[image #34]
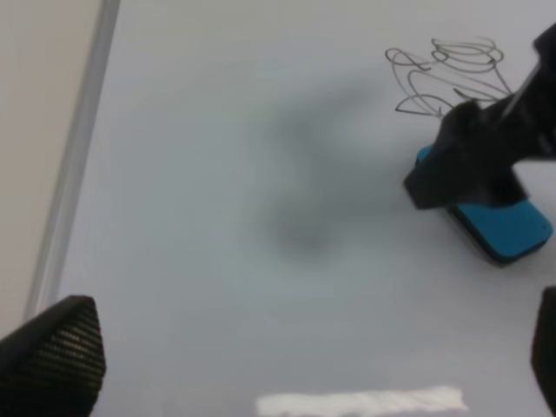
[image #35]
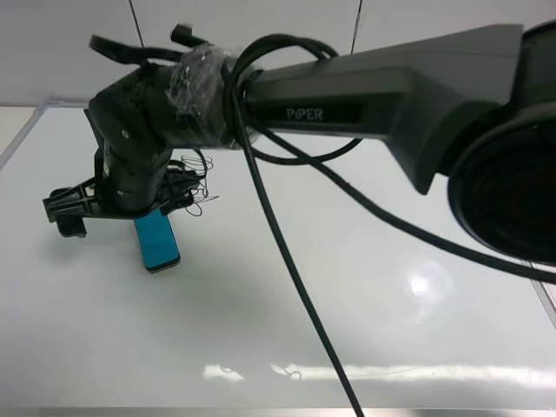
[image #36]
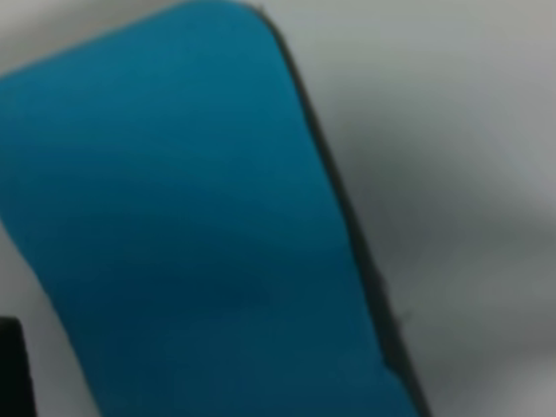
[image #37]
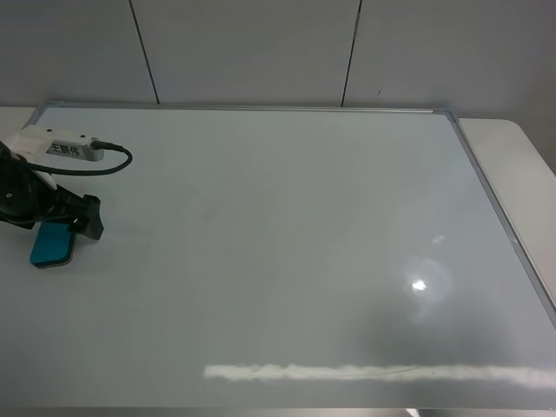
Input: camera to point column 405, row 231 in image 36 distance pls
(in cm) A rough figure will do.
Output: 12 cm
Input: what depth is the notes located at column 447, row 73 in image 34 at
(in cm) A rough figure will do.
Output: 48 cm
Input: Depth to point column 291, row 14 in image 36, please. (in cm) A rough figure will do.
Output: 12 cm
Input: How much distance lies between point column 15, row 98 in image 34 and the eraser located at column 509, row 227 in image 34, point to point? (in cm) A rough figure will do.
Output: 40 cm
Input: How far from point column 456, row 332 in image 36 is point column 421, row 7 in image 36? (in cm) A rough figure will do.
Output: 5 cm
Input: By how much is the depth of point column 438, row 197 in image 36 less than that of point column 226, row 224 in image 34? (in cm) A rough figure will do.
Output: 27 cm
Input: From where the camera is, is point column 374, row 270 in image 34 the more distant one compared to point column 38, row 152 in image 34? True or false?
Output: false
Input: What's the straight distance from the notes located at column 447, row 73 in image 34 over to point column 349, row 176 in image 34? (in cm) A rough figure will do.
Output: 15 cm
